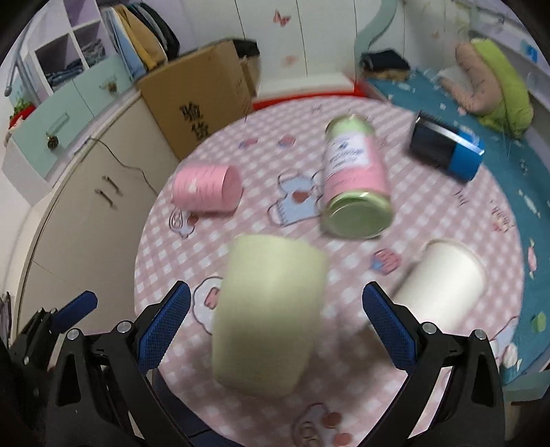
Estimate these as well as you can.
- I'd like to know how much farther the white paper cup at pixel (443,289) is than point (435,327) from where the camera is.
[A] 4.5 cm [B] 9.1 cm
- [A] 4.5 cm
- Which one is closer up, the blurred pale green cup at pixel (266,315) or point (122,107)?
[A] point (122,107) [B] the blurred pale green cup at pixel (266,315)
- [B] the blurred pale green cup at pixel (266,315)
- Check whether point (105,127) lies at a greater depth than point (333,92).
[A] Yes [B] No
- [B] No
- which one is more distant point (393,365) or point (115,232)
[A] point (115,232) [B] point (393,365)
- [A] point (115,232)
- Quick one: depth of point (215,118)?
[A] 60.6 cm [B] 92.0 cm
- [B] 92.0 cm
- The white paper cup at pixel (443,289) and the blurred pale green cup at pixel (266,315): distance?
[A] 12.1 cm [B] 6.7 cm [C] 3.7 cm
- [A] 12.1 cm
